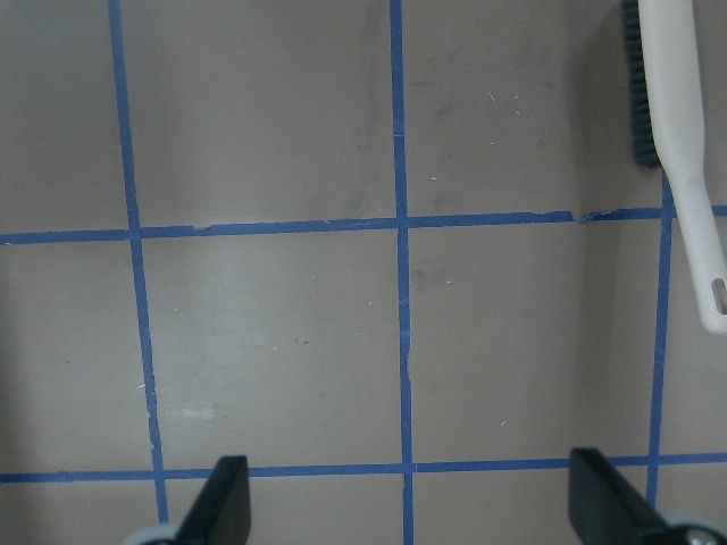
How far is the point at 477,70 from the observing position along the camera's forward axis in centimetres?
45.2

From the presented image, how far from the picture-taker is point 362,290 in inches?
19.10

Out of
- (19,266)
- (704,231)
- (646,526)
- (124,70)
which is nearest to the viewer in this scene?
(646,526)

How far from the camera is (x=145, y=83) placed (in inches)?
18.02

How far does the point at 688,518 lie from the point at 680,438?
0.09m

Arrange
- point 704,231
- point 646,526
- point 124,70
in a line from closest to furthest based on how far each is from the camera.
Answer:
1. point 646,526
2. point 704,231
3. point 124,70

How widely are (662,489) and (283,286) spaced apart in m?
0.42

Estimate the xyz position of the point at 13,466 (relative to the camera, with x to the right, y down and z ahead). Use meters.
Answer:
(-0.350, 0.191, 0.520)

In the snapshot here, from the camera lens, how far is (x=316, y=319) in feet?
1.61

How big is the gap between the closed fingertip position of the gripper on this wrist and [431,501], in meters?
0.40

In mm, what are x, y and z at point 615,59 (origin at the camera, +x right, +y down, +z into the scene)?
(213, -184, 448)

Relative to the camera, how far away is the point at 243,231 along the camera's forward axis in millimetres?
478

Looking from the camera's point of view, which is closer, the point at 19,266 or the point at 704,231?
the point at 704,231

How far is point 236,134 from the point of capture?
18.27 inches

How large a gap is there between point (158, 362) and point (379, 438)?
0.22 m

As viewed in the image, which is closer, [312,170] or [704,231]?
[704,231]

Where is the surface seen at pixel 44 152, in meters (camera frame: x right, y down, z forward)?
(-0.286, -0.109, 0.469)

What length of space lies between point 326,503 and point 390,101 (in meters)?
0.39

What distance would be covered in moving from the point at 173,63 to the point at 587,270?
1.346ft

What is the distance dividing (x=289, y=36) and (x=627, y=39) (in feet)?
0.94

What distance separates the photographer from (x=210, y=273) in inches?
19.08

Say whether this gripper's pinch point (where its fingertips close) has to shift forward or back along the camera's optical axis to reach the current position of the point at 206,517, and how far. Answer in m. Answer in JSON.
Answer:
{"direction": "back", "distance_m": 0.047}

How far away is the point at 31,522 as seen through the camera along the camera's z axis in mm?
530

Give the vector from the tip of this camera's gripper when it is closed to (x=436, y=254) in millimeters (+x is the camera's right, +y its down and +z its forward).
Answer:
(53, -75, 318)

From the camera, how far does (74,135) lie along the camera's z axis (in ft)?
1.53

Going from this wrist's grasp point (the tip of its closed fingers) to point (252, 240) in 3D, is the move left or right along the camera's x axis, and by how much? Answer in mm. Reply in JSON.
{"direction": "left", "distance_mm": 114}

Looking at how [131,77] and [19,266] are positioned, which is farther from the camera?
[19,266]
